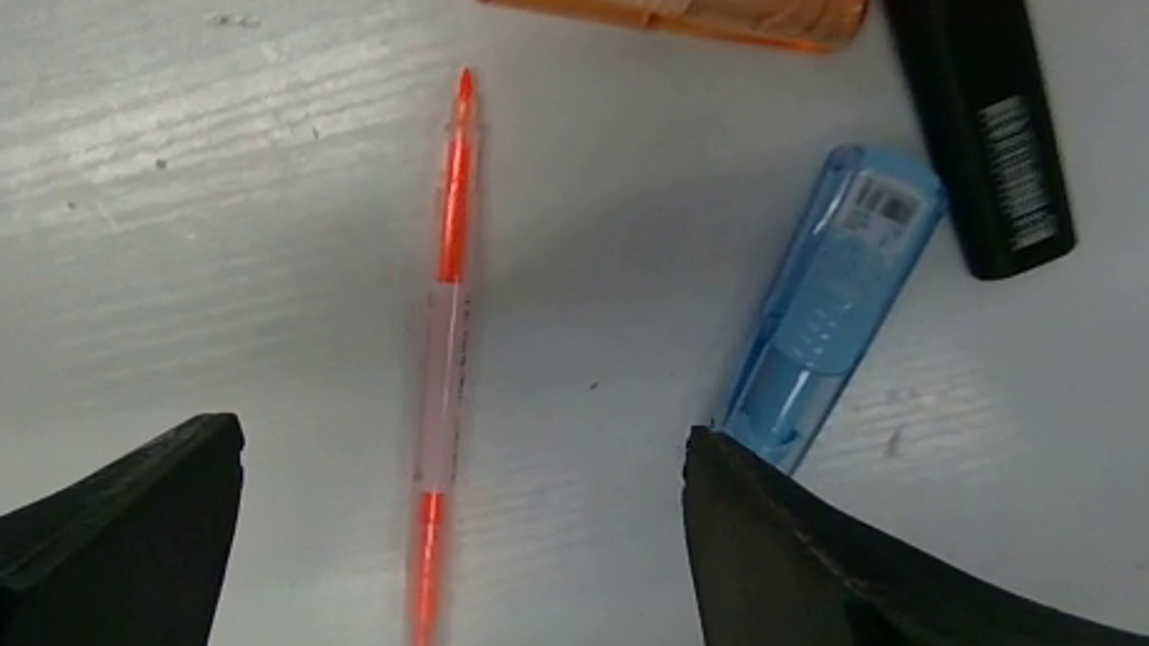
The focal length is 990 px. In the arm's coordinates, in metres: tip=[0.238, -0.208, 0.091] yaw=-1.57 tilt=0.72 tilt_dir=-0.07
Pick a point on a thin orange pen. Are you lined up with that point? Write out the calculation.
Thin orange pen: pixel (449, 294)
Going straight down, the gripper lands at: (448, 352)
Gap right in the picture ≈ 0.000 m
Gap up in the picture ≈ 0.013 m
Picture right, in the arm's axes = (cos(yaw), sin(yaw)) = (cos(-1.57), sin(-1.57)) = (0.001, -1.000)
Picture up, in the arm's axes = (-sin(yaw), cos(yaw)) = (1.000, 0.001)
Move = gap right * picture right + gap up * picture up = 0.000 * (0.001, -1.000) + 0.013 * (1.000, 0.001) = (0.013, 0.000) m
Goal = tip + move = (0.238, -0.208) + (0.013, 0.000) = (0.251, -0.208) m
Length of the move = sqrt(0.013^2 + 0.000^2) = 0.013 m
Lined up (within 0.02 m)? 0.013 < 0.02, so yes
